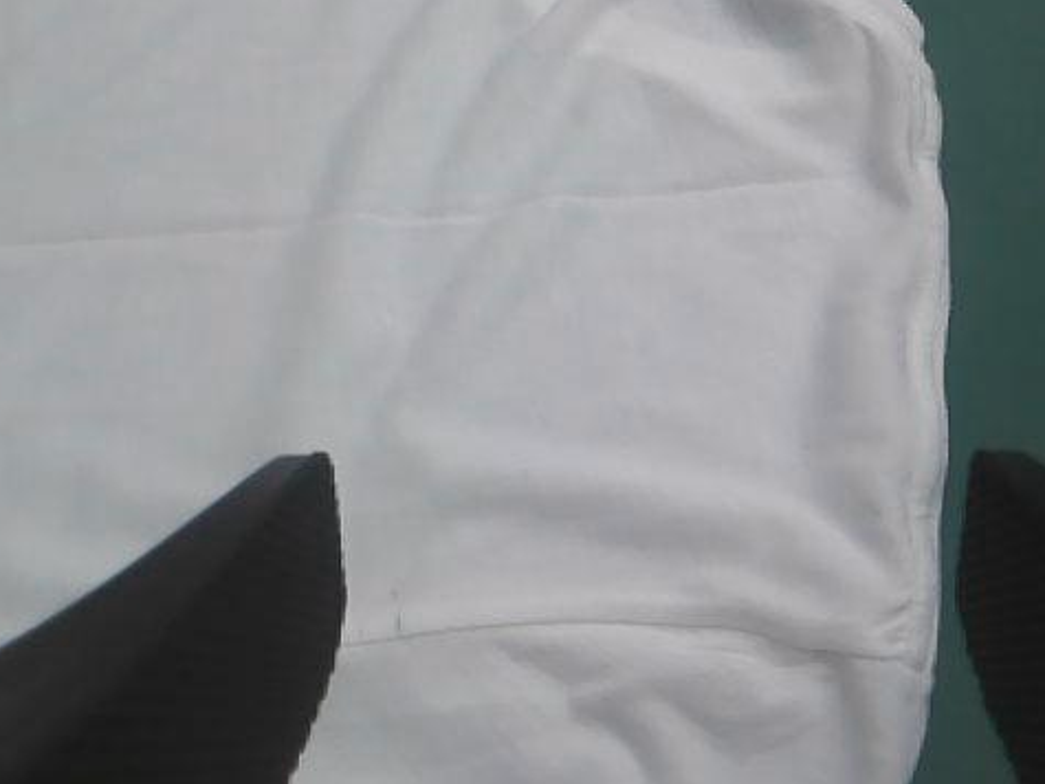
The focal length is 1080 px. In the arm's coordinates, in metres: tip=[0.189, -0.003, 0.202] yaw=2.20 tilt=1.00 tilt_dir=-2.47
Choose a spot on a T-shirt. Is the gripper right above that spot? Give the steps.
T-shirt: pixel (449, 128)
Where the gripper would land: (668, 765)
Offset right in the image ≈ -0.064 m
Offset up in the image ≈ 0.173 m
Image right, in the arm's axes = (cos(yaw), sin(yaw)) = (cos(2.20), sin(2.20)) = (-0.589, 0.808)
Image up, in the arm's axes = (-sin(yaw), cos(yaw)) = (-0.808, -0.589)
Move = offset right * image right + offset up * image up = -0.064 * (-0.589, 0.808) + 0.173 * (-0.808, -0.589) = (-0.102, -0.154) m
Target = tip + move = (0.189, -0.003) + (-0.102, -0.154) = (0.087, -0.157) m
Distance to move = sqrt((-0.102)^2 + (-0.154)^2) = 0.185 m
Lined up (within 0.02 m)? 0.185 >= 0.02, so no
